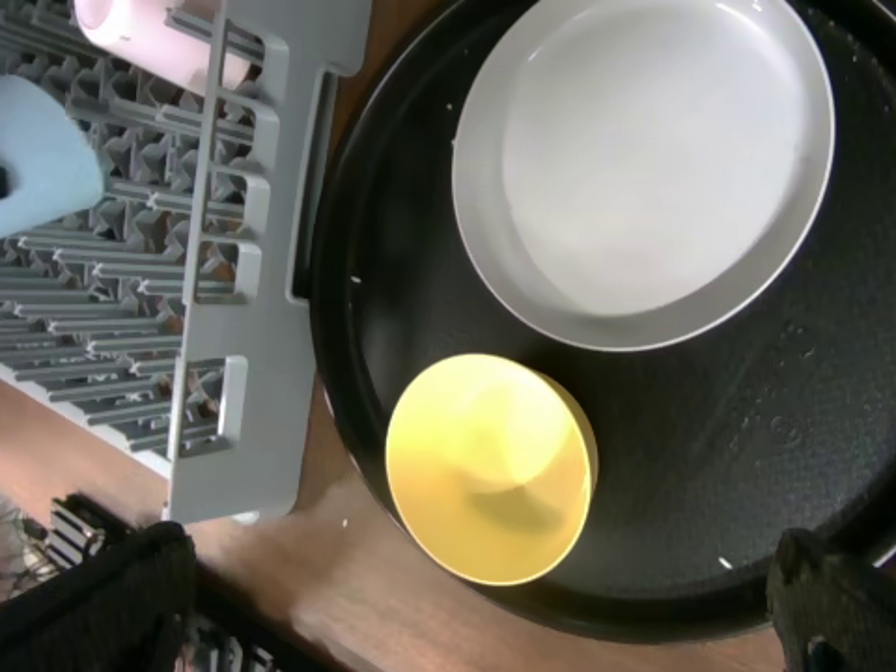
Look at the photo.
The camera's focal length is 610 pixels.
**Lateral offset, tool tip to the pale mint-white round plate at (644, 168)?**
8.3 centimeters right

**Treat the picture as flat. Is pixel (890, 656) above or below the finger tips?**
Below

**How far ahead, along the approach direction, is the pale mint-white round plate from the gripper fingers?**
Approx. 24.4 centimeters

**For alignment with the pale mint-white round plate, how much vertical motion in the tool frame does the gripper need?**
2.0 centimeters up

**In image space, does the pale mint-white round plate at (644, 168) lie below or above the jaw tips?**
Above

